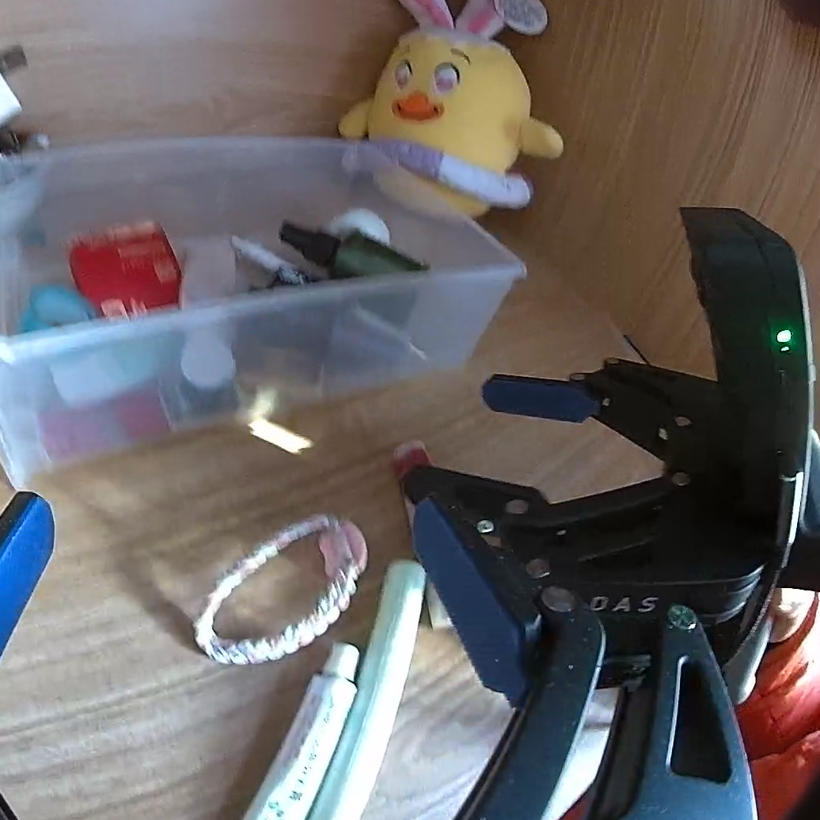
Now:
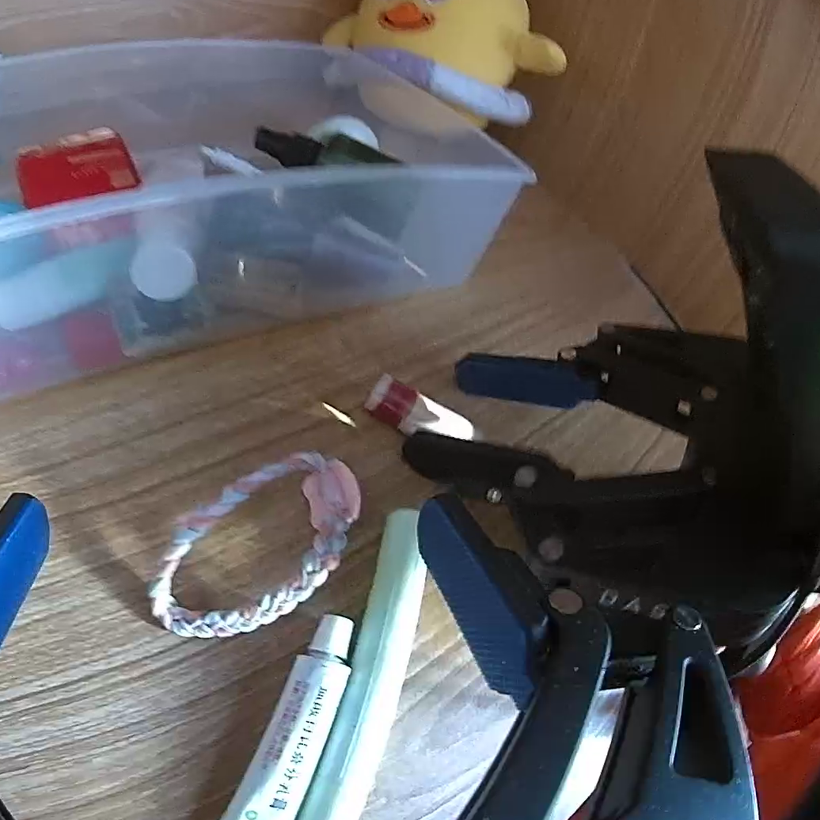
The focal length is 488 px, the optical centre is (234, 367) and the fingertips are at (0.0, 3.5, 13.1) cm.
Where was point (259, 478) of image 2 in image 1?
[284, 535]
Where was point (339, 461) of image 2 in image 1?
[351, 521]
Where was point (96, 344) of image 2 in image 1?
[147, 420]
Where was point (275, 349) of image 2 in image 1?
[298, 427]
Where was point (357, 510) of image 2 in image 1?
[364, 562]
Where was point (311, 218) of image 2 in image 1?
[330, 313]
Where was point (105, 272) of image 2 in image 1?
[156, 361]
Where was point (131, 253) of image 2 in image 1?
[184, 353]
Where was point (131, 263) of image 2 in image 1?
[183, 360]
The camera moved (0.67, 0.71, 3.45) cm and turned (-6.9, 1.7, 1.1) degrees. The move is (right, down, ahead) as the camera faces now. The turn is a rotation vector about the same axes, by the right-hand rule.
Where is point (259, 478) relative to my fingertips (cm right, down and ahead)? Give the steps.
Same point in image 1: (284, 535)
Lens distortion: too large to triangulate
Estimated depth ≈ 14.0 cm
Right of the camera = (x − centre x) × depth ÷ focal length = (259 − 234) × 14.0 ÷ 488 = 0.7 cm
Down from the camera = (y − centre y) × depth ÷ focal length = (478 − 367) × 14.0 ÷ 488 = 3.2 cm
Offset = (right, down, depth) − fingertips = (0.7, 3.2, 14.0) − (0.0, 3.5, 13.1) = (0.7, -0.3, 0.9) cm
Between the fingers? maybe
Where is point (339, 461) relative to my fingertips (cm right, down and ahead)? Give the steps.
Same point in image 1: (351, 521)
Lens distortion: small
With the camera's turn undone = (351, 521) rotated by (6.9, -1.7, -1.1) degrees = (335, 456)
Parallax in y = 456 − 461 = -5 px, too small to triangulate
Estimated depth ≈ 15.1 cm
Right of the camera ≈ 3.4 cm
Down from the camera ≈ 3.0 cm
Offset = (right, down, depth) − fingertips = (3.4, 3.0, 15.1) − (0.0, 3.5, 13.1) = (3.4, -0.5, 2.0) cm
Between the fingers? no
